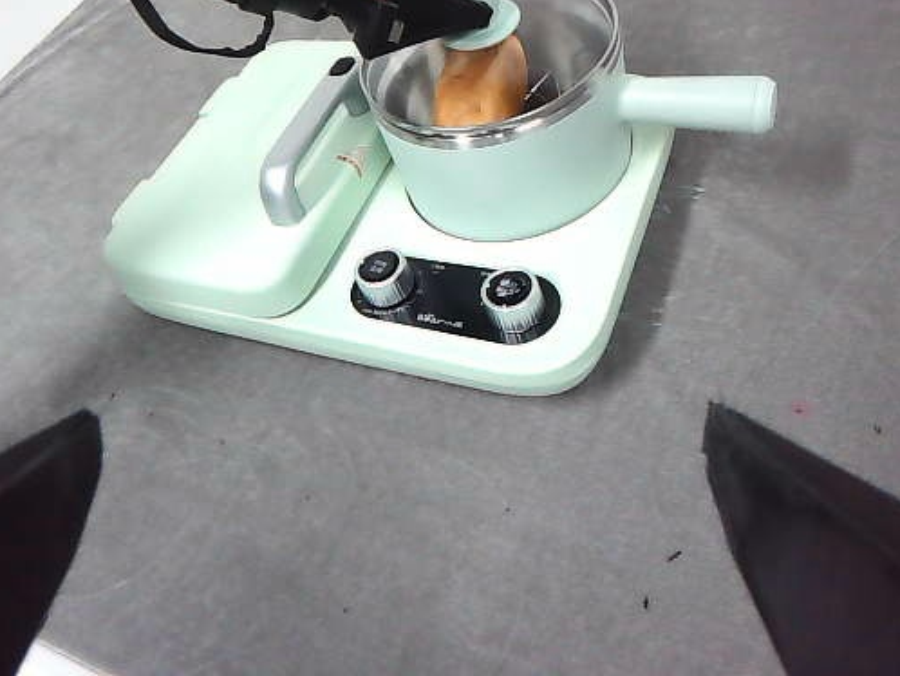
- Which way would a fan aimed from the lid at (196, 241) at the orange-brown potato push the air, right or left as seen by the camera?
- right
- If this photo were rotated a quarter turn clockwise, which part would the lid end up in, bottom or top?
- top
